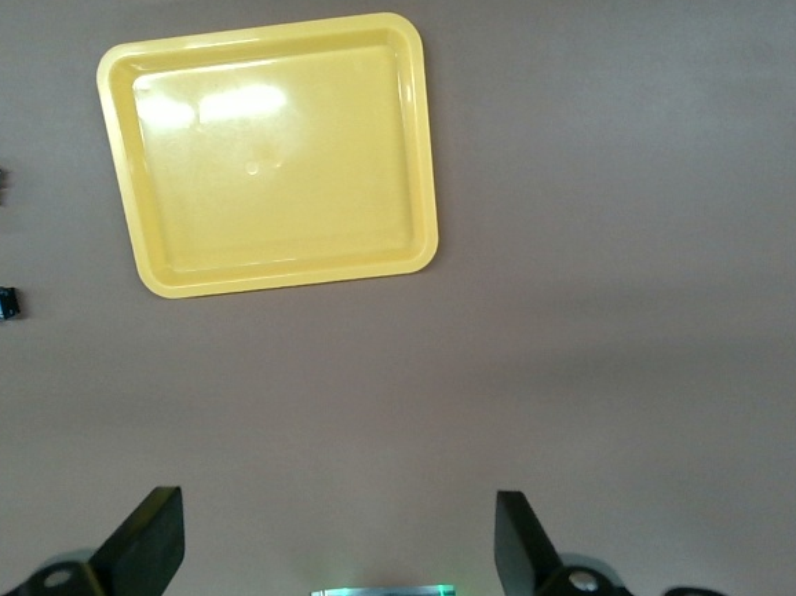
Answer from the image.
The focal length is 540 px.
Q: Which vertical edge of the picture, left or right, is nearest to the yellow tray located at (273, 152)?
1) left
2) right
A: 1)
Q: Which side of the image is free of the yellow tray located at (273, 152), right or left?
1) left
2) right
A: 2)
